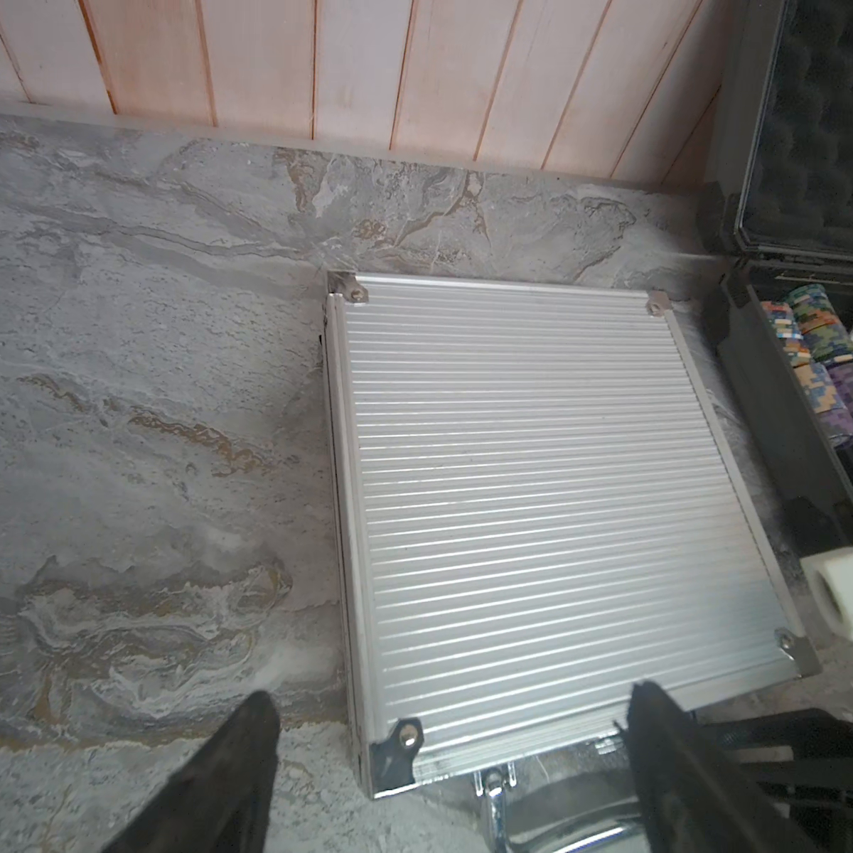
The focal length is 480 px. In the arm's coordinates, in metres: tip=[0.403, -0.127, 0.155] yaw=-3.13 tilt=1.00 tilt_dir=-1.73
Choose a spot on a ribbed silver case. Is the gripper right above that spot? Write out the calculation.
Ribbed silver case: pixel (559, 558)
Going straight down, the gripper lands at: (394, 711)
Gap right in the picture: about 0.066 m
Gap up in the picture: about 0.053 m
Picture right, in the arm's axes = (cos(yaw), sin(yaw)) = (cos(-3.13), sin(-3.13)) = (-1.000, -0.012)
Picture up, in the arm's axes = (-sin(yaw), cos(yaw)) = (0.012, -1.000)
Move = gap right * picture right + gap up * picture up = 0.066 * (-1.000, -0.012) + 0.053 * (0.012, -1.000) = (-0.065, -0.054) m
Target = tip + move = (0.403, -0.127) + (-0.065, -0.054) = (0.338, -0.181) m
Distance to move = sqrt((-0.065)^2 + (-0.054)^2) = 0.085 m
Lined up (within 0.02 m)? 0.085 >= 0.02, so no
